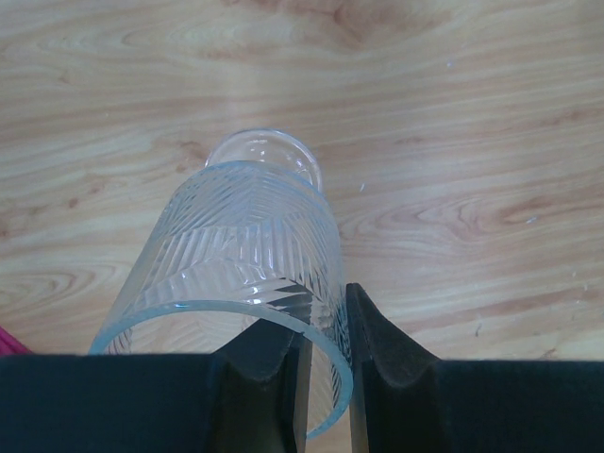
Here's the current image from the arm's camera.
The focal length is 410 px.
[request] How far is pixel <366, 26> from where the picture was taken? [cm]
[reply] Around 32.6 cm.
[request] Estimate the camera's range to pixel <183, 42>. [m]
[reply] About 0.327 m.
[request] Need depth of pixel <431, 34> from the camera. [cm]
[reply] That's 32.7 cm.
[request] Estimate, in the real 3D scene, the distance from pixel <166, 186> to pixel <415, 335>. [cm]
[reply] That's roughly 27.0 cm.
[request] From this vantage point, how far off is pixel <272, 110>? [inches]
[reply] Roughly 13.4 in.
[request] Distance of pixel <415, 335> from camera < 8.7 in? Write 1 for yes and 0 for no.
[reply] 0
